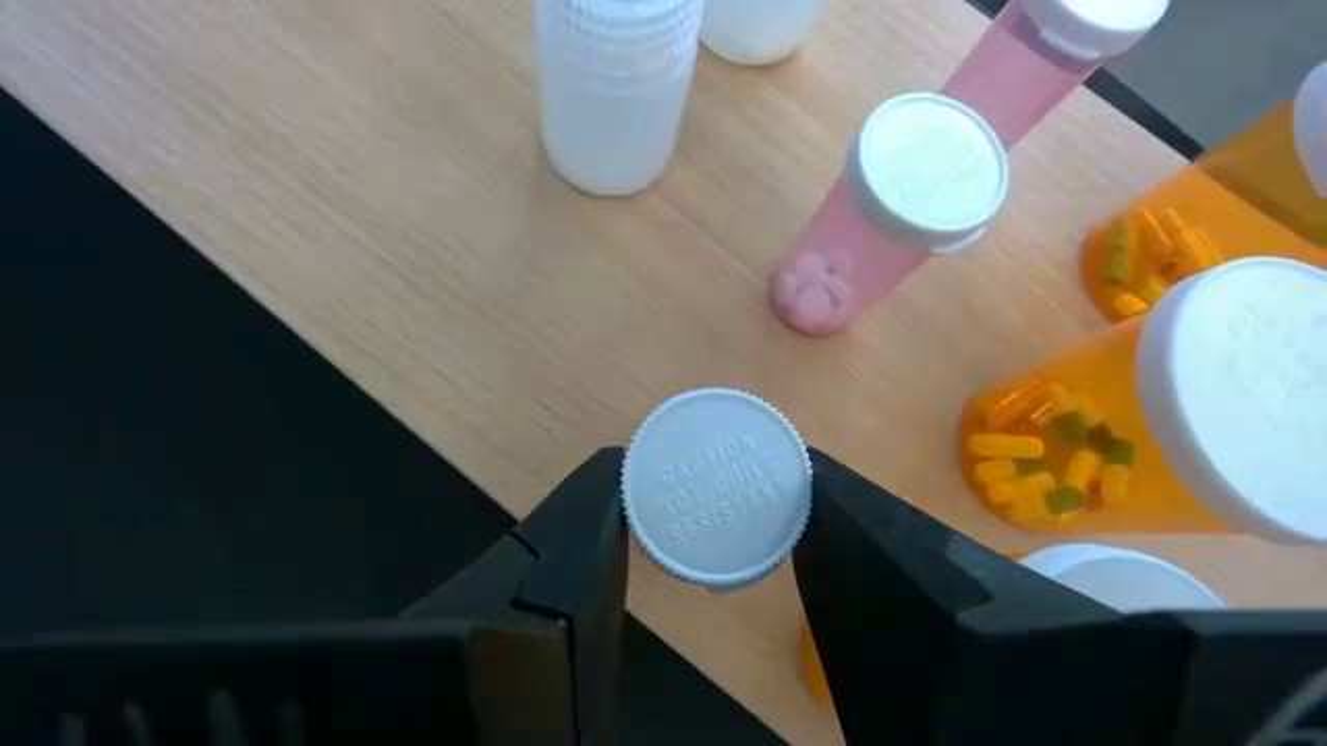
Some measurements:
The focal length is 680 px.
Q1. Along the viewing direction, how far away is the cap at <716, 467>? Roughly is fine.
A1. ~9 cm

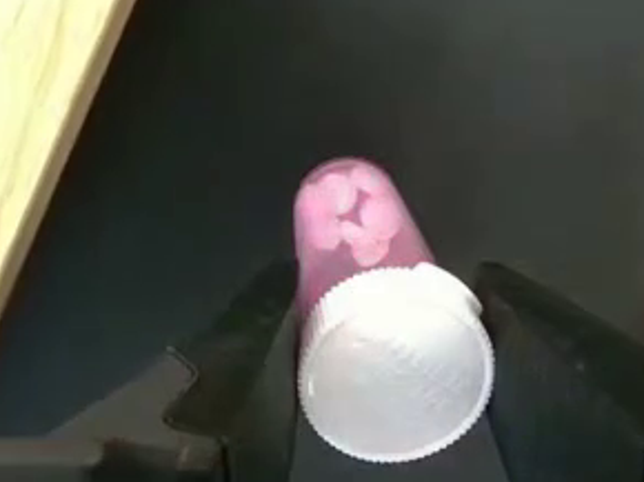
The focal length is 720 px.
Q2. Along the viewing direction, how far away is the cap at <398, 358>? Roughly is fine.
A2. ~9 cm

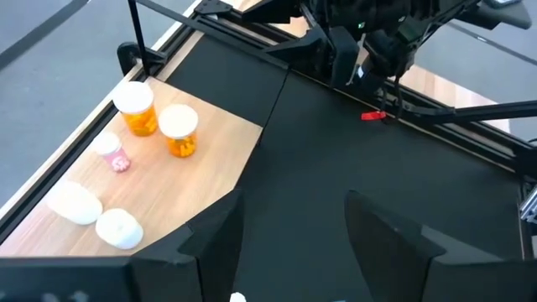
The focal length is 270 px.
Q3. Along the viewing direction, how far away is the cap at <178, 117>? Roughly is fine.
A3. ~32 cm

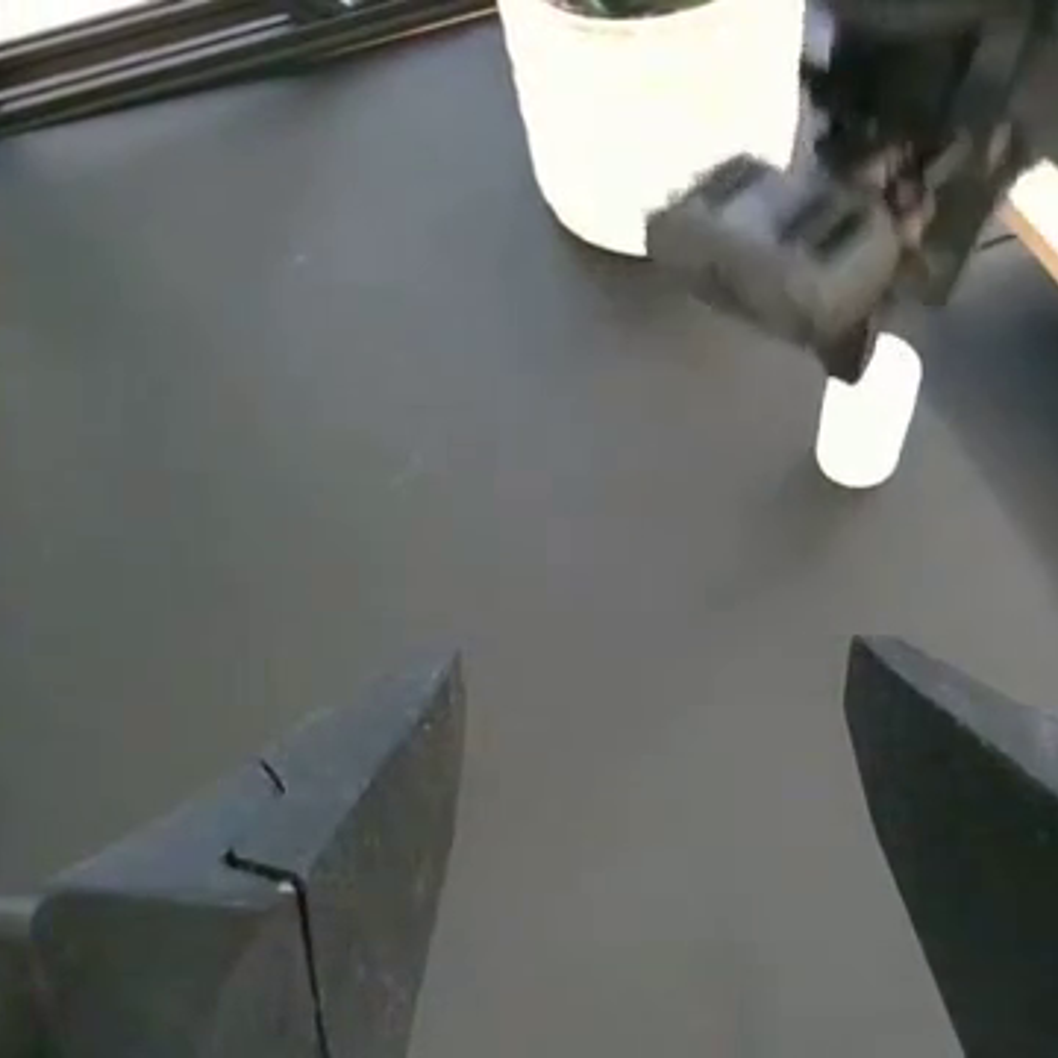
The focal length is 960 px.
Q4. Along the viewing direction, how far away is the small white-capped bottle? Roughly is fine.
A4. ~37 cm

